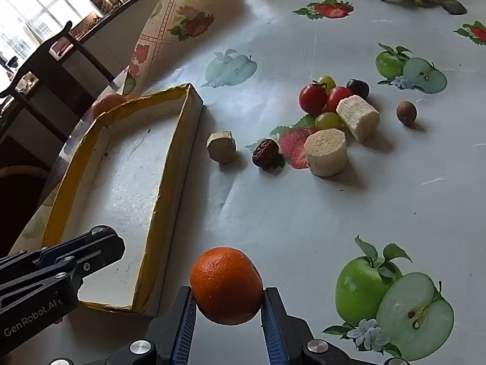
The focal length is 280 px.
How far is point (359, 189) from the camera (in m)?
0.211
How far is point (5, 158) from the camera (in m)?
0.979
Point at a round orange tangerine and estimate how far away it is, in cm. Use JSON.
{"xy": [226, 285], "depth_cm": 10.5}
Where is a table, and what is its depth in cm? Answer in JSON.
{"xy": [420, 229], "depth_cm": 17.0}
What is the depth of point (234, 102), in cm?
33.2
